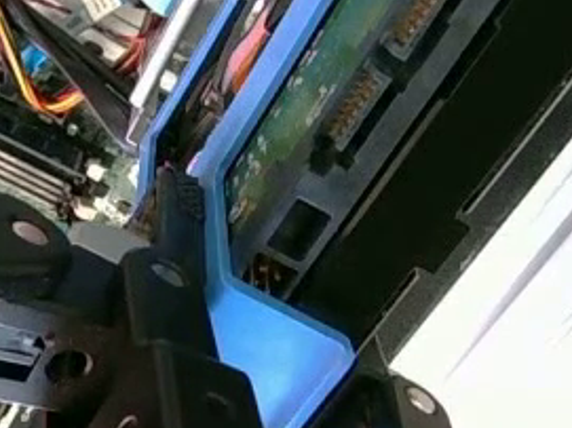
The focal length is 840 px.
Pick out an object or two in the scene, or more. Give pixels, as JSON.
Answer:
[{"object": "disk", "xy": [357, 51]}]

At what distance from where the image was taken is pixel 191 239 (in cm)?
13.2

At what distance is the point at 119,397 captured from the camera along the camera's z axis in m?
0.094

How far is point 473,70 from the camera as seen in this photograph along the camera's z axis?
4.93 inches

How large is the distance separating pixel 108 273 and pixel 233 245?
28 millimetres

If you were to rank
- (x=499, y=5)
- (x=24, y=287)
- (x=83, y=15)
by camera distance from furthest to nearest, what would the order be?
(x=83, y=15), (x=499, y=5), (x=24, y=287)

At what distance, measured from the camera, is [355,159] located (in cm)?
13.0

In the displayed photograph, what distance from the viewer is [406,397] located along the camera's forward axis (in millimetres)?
124

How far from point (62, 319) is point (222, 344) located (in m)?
0.028

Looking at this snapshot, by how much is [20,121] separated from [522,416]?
0.325m

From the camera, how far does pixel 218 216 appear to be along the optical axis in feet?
0.470

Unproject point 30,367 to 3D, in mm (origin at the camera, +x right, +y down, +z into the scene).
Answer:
(-34, 20, 107)

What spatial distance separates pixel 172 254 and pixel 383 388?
3.7cm

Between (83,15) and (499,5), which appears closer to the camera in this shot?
(499,5)

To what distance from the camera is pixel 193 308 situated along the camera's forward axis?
112 mm

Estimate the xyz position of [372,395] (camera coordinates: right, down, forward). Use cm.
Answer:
(1.3, 2.7, 12.6)

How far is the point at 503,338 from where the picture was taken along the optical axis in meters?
0.468

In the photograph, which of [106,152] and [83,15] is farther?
[106,152]
